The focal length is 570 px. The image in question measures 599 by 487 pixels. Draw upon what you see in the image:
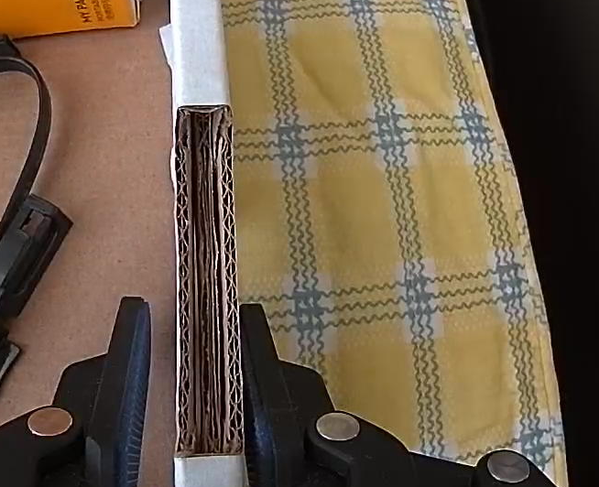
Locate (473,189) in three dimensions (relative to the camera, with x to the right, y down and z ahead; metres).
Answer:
(0.050, -0.014, 0.155)

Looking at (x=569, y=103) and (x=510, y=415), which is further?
(x=569, y=103)

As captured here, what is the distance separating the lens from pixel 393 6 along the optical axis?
0.17 m

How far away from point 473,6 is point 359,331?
0.518 ft

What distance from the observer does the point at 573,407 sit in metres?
0.16

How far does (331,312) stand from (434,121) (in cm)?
6.4

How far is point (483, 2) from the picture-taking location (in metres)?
0.22

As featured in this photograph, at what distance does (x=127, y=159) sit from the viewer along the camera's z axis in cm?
14.6

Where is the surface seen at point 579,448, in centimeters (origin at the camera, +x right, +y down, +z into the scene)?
(9.0, 6.5, 15.4)

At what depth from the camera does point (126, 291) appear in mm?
137

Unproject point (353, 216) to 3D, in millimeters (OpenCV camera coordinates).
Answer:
(14, -7, 150)

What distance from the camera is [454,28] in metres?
0.17

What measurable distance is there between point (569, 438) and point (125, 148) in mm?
163

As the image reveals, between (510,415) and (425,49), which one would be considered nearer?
(510,415)

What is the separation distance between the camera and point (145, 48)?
0.513 ft

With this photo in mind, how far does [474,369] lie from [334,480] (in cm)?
7.4

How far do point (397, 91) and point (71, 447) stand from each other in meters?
0.13

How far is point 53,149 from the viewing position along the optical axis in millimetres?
145

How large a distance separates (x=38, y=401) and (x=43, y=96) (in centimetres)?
8.4

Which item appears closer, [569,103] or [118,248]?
[118,248]

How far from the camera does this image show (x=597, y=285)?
15.2 cm
